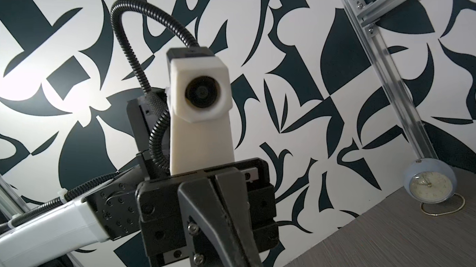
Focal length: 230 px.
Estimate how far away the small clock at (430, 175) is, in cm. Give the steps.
Physical span ≈ 9.0 cm
Endpoints: (430, 158), (430, 203)
Span in the image = 203 − 158 = 45 px
Distance from the camera = focal length × physical span ÷ span in the image = 230 × 9.0 ÷ 45 = 46.0 cm
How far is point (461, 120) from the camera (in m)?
0.488
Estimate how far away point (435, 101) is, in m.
0.525
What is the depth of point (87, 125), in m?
0.606
